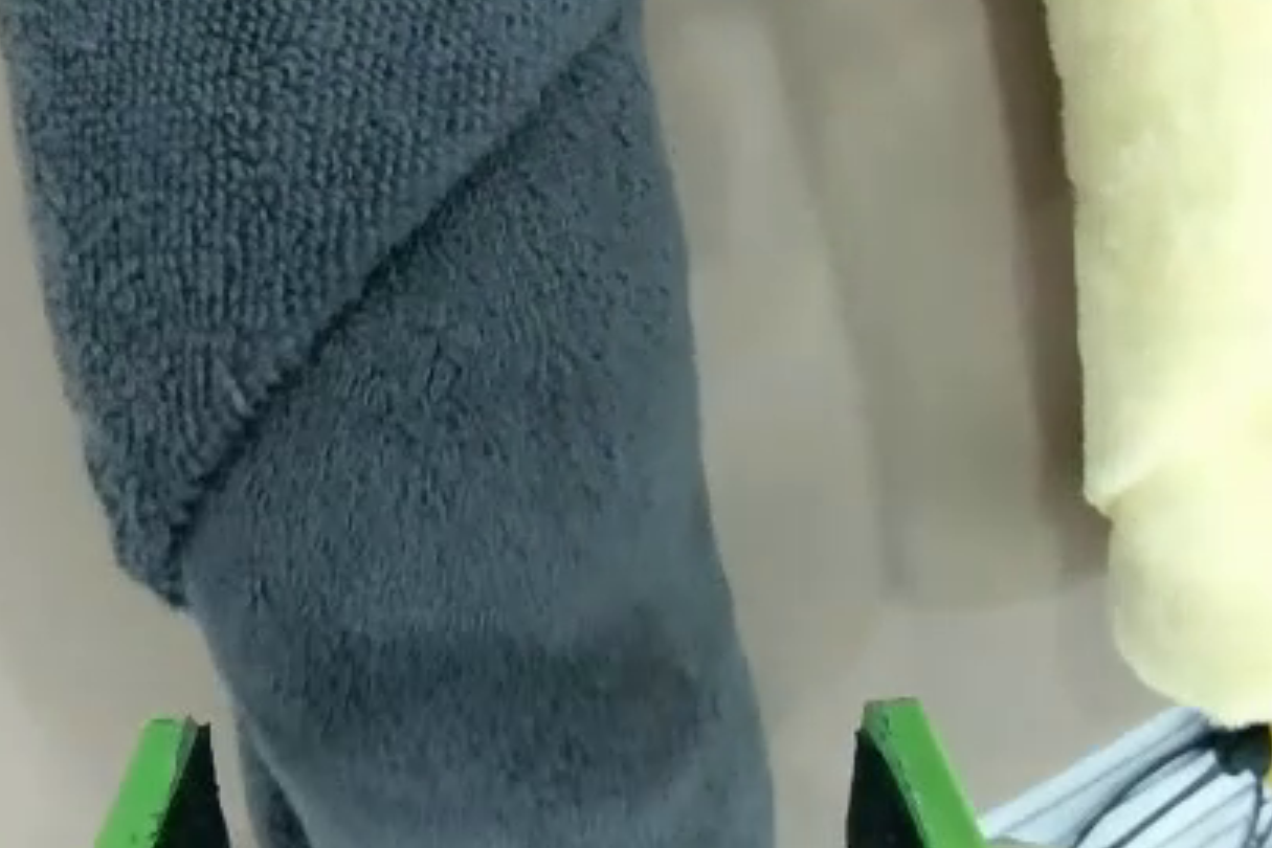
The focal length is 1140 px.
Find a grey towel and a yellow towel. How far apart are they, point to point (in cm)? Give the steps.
Grey towel: pixel (400, 535), depth ≈ 13.2 cm
Yellow towel: pixel (1229, 186), depth ≈ 16.1 cm
Gap in the image plane ≈ 14.2 cm
Depth gap = 16.1 - 13.2 = 2.9 cm
Straight-line distance = sqrt(gap in the image plane^2 + depth gap^2) = sqrt(14.2^2 + 2.9^2) = 14.5 cm
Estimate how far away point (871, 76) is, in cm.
19.8
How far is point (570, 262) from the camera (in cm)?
13.1
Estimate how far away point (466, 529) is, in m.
0.134
